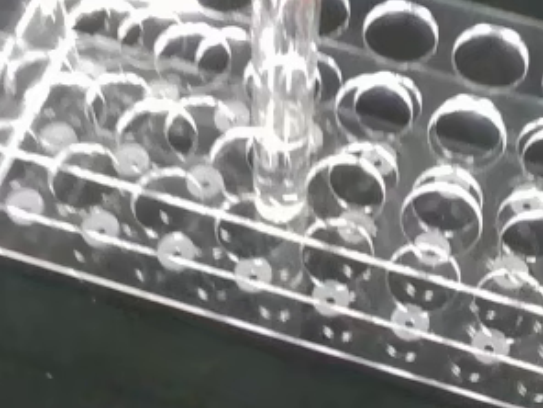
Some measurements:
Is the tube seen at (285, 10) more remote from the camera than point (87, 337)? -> No.
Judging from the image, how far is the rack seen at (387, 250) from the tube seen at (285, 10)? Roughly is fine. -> Somewhere around 0.07 m.
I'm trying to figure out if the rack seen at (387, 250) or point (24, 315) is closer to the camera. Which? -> The rack seen at (387, 250), it seems.
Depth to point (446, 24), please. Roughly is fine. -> Looks like 0.29 m.
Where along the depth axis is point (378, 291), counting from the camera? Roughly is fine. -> 0.32 m, roughly.
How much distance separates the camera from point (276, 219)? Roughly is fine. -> 0.29 m, roughly.
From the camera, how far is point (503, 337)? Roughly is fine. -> It's roughly 0.32 m from the lens.
